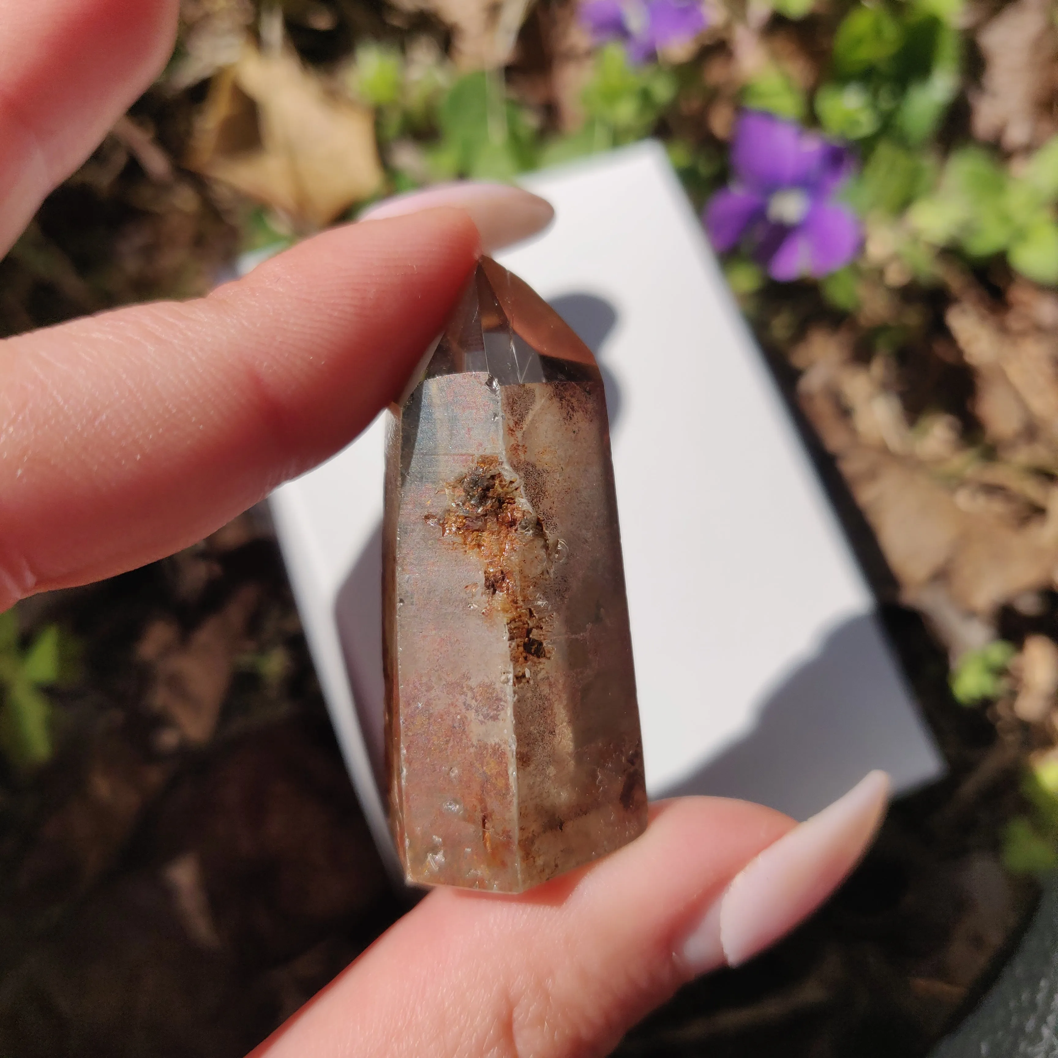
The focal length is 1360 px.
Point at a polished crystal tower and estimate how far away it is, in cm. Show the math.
Location: (504, 607)
Edges: (488, 258), (514, 888)
Size in the image = √((514 - 488)² + (888 - 258)²) = 631 px
Actual size ≈ 4.5 cm
Depth = focal length · actual size / size in the image = 1360 · 4.5 / 631 = 9.7 cm
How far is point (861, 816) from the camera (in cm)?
11.0
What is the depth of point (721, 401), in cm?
13.9
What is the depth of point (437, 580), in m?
0.097
